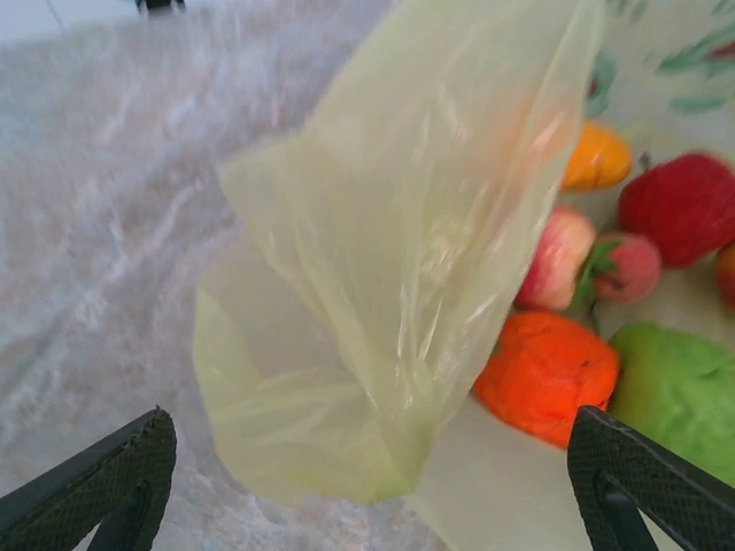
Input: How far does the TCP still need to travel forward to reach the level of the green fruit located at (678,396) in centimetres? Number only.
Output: 7.1
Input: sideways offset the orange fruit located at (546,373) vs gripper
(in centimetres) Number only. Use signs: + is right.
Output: 7.7
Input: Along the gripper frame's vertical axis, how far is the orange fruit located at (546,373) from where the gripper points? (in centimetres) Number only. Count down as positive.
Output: 5.5
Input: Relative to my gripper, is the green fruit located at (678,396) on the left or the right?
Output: right
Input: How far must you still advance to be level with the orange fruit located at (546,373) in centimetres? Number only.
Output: 8.6
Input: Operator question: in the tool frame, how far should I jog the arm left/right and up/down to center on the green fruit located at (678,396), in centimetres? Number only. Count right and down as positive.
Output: [12.7, 5.5]
